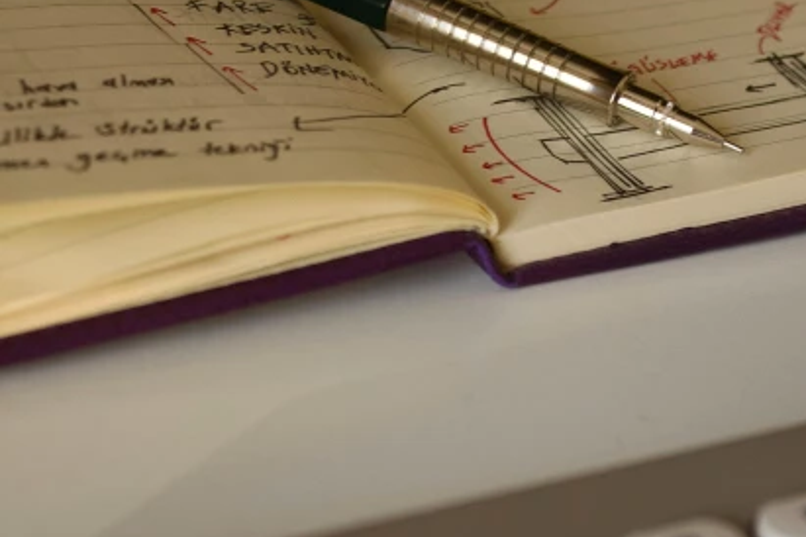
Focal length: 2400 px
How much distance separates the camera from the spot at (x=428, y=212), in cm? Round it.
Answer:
29
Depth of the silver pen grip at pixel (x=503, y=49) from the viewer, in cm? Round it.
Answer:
32
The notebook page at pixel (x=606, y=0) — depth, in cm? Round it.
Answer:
35
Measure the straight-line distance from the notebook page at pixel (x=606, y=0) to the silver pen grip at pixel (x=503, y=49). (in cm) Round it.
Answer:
3
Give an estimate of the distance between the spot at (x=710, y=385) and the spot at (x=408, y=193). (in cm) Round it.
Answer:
4
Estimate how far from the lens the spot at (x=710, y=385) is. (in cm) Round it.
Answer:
29
